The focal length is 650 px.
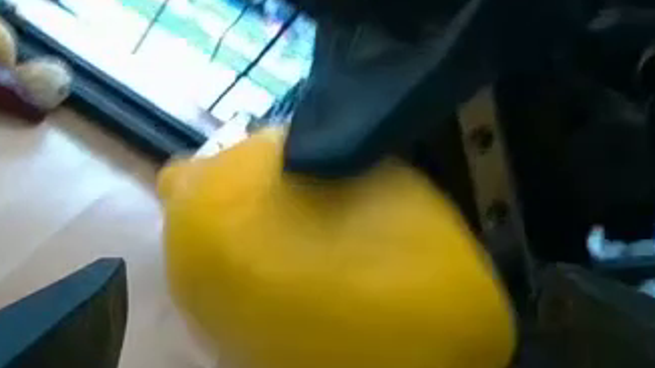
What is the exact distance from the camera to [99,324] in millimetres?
93

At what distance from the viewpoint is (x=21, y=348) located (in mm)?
71

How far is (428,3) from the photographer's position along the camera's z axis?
0.152 metres

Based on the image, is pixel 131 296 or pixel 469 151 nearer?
pixel 469 151

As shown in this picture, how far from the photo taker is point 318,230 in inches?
4.21

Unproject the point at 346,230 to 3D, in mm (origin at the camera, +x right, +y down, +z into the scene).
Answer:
(3, 8, 108)

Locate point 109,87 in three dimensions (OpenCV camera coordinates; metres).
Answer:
(-0.211, -0.093, 0.610)

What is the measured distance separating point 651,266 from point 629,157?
1.466ft

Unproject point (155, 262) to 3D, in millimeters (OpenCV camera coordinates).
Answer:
(-127, 58, 470)

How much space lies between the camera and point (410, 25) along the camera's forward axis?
0.153 m

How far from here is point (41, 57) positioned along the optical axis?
1.920 ft

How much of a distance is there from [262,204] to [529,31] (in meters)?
0.071

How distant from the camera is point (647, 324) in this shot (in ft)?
0.274

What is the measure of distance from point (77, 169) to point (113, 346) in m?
0.437

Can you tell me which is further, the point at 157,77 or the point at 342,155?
the point at 157,77

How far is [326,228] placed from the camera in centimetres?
10.7

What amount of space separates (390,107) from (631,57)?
3.45 inches

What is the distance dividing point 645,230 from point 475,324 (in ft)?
0.281

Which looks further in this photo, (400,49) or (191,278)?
(400,49)

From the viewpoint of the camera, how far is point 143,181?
543 millimetres

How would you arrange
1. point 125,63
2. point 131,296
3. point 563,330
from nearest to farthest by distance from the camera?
point 563,330 < point 131,296 < point 125,63

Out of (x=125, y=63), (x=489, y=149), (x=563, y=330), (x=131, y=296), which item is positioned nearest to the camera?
(x=563, y=330)

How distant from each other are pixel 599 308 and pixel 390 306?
0.030 m
